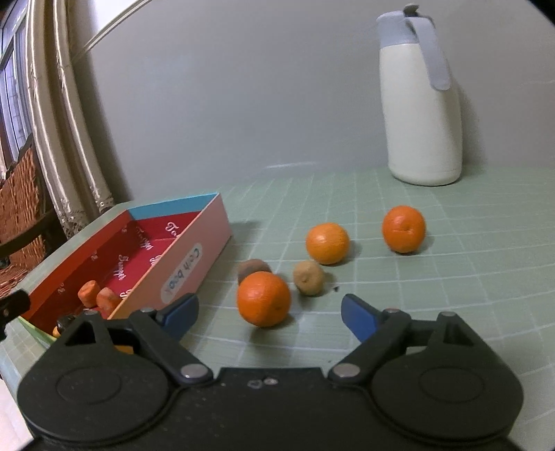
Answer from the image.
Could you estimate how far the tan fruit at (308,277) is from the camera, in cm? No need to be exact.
19 centimeters
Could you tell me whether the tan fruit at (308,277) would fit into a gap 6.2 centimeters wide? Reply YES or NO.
YES
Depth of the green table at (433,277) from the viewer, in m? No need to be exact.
0.18 meters
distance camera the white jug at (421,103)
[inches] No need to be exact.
10 inches
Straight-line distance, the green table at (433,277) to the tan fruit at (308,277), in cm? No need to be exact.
11 centimeters
